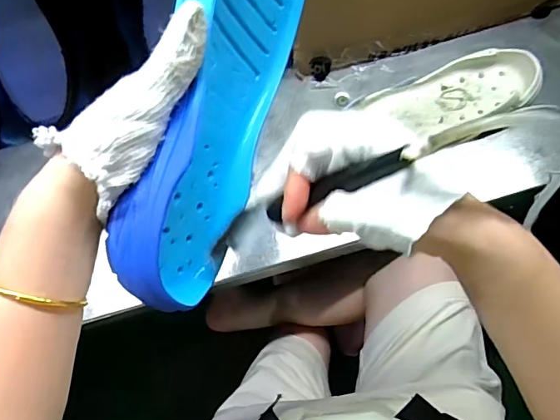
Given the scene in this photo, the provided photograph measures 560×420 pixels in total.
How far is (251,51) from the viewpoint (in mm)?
360

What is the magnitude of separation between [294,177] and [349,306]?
42.6 centimetres

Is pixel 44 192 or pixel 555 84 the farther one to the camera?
pixel 555 84

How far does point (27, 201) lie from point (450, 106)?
0.474 meters

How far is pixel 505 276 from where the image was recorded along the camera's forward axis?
0.260m

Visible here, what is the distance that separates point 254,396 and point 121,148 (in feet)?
1.453

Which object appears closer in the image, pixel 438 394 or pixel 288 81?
pixel 438 394

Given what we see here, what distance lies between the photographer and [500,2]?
24.45 inches

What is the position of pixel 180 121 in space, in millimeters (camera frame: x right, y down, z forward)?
(-59, -51, 301)

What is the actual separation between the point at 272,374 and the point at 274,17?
454mm

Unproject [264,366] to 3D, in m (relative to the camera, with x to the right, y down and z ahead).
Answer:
(-0.022, 0.223, 0.654)

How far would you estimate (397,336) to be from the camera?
57.2 cm

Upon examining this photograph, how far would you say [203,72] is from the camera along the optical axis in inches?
11.87

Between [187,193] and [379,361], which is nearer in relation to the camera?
[187,193]

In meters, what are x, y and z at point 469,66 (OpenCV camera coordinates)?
(0.223, -0.163, 0.598)

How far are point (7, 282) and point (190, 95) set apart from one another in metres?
0.154

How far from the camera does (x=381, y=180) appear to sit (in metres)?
0.258

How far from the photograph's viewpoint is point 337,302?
0.680 meters

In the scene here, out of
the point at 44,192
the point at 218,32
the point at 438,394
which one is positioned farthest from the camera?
the point at 438,394

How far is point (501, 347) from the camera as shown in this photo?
0.963 ft

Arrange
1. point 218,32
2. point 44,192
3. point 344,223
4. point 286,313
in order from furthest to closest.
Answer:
point 286,313, point 218,32, point 44,192, point 344,223

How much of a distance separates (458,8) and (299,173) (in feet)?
1.504

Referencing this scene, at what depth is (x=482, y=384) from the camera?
1.695 ft
